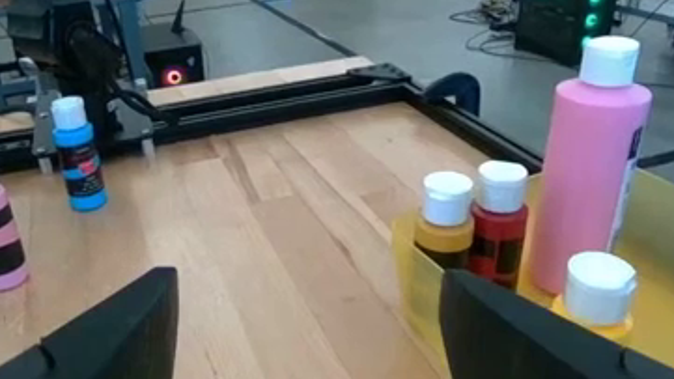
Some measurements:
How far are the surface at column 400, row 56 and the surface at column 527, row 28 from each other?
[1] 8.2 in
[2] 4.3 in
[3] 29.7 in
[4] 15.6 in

3

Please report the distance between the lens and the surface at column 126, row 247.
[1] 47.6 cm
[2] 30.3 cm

1

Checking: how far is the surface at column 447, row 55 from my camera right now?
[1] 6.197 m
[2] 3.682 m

2

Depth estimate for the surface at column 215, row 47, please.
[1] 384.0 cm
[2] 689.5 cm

1

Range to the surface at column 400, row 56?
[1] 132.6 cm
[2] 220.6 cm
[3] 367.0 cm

3

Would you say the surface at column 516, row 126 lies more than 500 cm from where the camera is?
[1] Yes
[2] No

2

